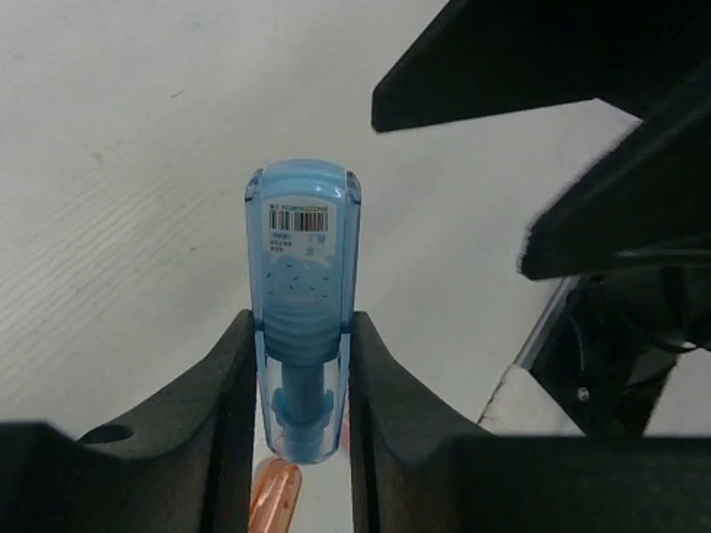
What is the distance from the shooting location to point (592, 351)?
0.42 m

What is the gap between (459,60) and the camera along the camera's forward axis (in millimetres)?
151

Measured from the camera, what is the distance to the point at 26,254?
261 mm

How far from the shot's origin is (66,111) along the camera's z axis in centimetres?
28.8

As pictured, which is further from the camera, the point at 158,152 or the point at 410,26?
the point at 410,26

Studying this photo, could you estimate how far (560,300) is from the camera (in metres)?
0.43

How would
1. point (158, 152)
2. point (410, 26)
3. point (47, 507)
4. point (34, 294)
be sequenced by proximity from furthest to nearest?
1. point (410, 26)
2. point (158, 152)
3. point (34, 294)
4. point (47, 507)

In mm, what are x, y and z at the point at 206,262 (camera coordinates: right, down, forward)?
(-81, -2, 304)

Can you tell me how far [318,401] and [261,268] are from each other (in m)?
0.04

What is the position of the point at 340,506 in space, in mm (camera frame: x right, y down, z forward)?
(-8, 128, 304)

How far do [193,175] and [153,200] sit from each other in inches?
1.08

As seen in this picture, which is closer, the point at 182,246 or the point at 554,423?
the point at 182,246

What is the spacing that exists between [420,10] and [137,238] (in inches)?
11.55

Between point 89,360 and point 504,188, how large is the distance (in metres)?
0.31

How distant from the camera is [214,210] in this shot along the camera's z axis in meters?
0.31

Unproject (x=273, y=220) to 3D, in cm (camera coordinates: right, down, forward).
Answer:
(-1.8, -1.0, 12.5)

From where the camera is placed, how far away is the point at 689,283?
1.138 feet

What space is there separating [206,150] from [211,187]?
0.074 ft

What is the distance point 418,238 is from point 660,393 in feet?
0.79

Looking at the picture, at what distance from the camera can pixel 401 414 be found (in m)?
0.08

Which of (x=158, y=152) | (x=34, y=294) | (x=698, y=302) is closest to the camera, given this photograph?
(x=34, y=294)

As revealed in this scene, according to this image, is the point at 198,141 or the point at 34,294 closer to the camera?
the point at 34,294

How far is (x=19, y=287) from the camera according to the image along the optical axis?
256 mm
